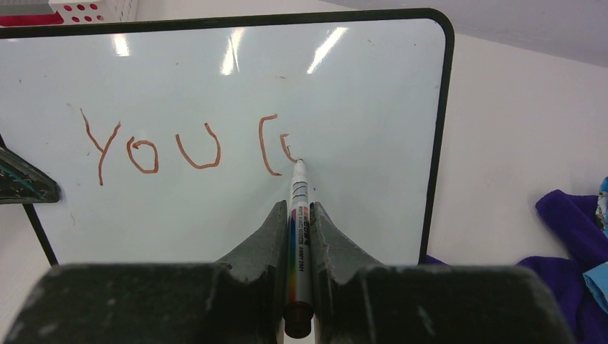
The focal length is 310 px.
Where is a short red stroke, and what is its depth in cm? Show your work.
Location: (140, 142)
Endpoints: (141, 140), (143, 173)
Apparent span = √((143 − 141)² + (173 − 140)²) = 33 px
Actual span ≈ 2.4 cm
Distance from the camera = focal length × actual span ÷ apparent span = 310 × 2.4 ÷ 33 = 22.5 cm
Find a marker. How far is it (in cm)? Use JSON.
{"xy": [298, 312], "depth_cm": 8.9}
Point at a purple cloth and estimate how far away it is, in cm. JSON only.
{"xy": [566, 211], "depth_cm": 30.8}
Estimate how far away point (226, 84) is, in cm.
19.6
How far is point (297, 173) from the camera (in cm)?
19.5
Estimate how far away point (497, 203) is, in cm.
34.1
